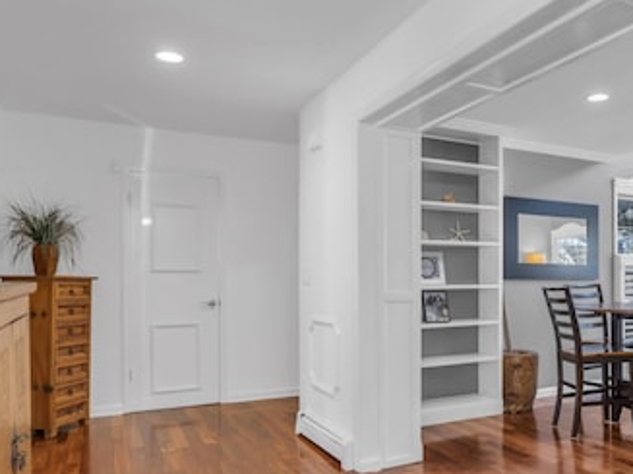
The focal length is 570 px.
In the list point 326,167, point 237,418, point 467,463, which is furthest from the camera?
point 237,418

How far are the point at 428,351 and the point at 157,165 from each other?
9.04ft

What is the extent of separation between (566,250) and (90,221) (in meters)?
4.17

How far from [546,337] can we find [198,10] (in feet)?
12.9

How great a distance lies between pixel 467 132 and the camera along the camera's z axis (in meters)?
4.61

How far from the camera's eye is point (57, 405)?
13.9ft

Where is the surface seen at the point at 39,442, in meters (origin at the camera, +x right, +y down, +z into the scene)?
(-1.83, 1.41, 4.17)

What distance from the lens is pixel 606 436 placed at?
3504 millimetres

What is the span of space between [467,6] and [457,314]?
9.46 feet

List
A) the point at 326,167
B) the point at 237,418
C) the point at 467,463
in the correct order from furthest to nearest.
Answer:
the point at 237,418, the point at 326,167, the point at 467,463

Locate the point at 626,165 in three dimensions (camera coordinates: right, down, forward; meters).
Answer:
(3.23, -0.76, 5.53)

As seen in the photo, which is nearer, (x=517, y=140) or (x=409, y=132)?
(x=409, y=132)

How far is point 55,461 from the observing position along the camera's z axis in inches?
146

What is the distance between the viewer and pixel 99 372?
4.90 meters

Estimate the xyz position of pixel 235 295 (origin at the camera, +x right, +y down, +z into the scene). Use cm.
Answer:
(-69, 54, 531)

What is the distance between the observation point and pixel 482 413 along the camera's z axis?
4297 millimetres

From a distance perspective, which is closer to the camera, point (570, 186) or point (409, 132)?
point (409, 132)

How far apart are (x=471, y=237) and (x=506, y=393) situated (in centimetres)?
135

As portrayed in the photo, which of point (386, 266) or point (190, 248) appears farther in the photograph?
point (190, 248)

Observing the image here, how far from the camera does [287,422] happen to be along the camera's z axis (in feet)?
14.4

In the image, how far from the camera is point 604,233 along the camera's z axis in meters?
5.35

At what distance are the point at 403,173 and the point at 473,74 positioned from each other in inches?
41.5

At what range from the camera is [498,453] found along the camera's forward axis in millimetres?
3338
